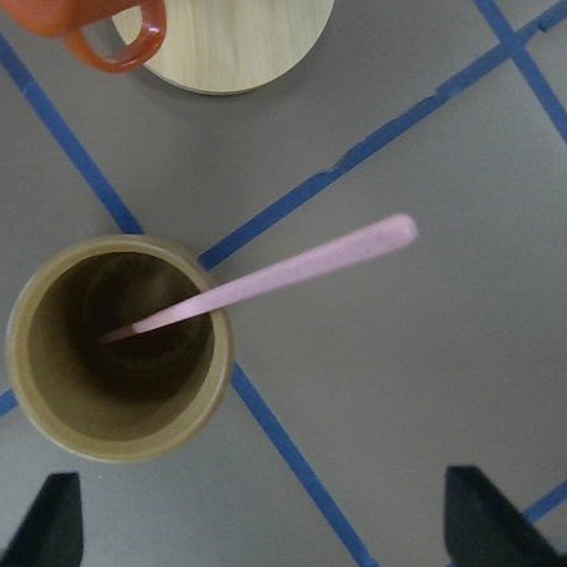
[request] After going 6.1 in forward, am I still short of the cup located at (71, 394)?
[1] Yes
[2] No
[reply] [2]
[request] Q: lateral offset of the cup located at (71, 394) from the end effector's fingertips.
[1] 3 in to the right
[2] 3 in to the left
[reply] [2]
